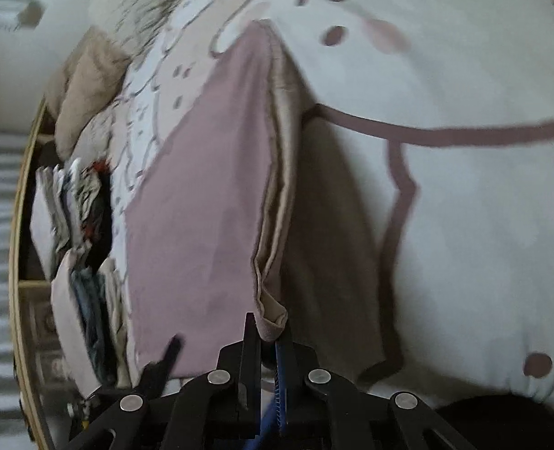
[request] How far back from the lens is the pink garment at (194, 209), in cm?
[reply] approx. 29.6 cm
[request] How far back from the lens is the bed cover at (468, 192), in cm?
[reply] approx. 12.1 cm
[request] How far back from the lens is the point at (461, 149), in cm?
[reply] approx. 12.4 cm
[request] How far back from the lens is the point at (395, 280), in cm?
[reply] approx. 14.7 cm
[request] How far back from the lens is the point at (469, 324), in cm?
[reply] approx. 11.3 cm
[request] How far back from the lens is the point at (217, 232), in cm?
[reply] approx. 25.8 cm
